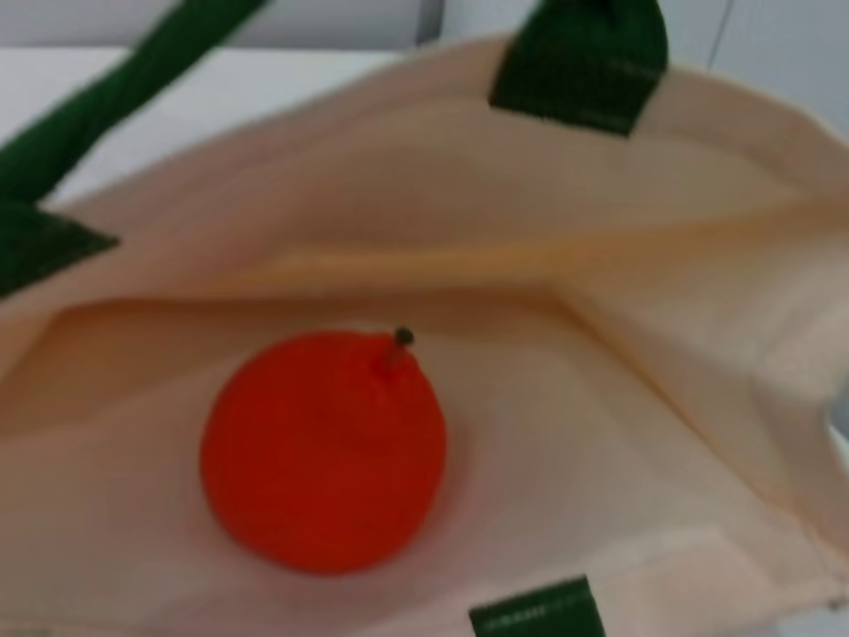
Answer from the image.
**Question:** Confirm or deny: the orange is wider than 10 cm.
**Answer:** No.

